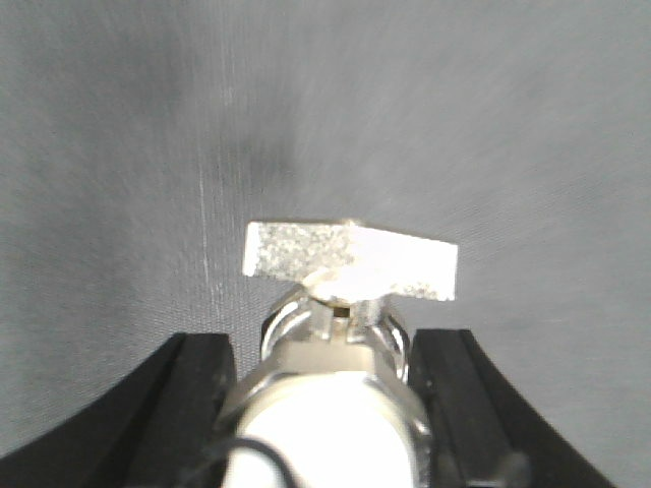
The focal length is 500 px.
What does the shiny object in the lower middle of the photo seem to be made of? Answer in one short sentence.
It seems to be made of shiny, silvery metal.

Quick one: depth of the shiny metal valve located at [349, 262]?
The camera is 0.106 m from the shiny metal valve located at [349, 262].

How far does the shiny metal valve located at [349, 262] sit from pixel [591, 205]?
Approximately 0.211 m.

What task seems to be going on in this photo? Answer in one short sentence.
A gripper seems to be picking up or moving an object over a grey surface.

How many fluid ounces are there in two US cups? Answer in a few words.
16 US fluid ounces

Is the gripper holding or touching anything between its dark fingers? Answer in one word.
Yes

